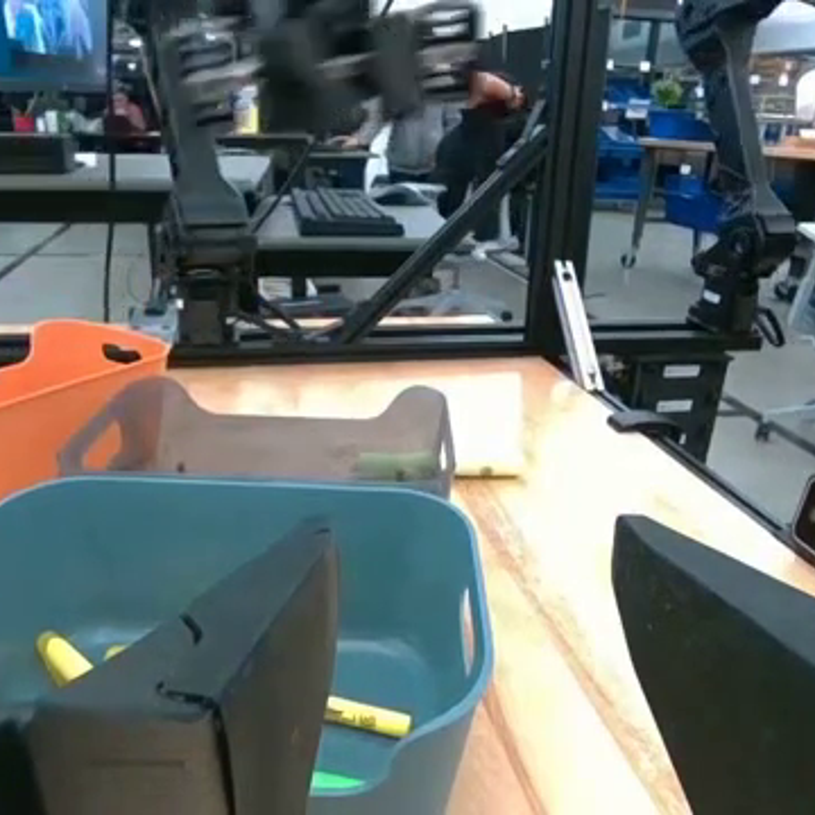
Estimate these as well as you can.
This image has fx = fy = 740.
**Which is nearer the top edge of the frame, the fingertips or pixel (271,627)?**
the fingertips

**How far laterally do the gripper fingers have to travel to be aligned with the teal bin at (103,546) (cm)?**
left: 14.9cm

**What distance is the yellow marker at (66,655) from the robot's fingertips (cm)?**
27.6cm

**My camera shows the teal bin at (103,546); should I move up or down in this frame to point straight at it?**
down

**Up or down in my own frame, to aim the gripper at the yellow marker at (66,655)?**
down

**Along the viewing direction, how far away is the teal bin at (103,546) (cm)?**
33.8cm

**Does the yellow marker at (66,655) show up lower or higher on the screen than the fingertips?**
lower

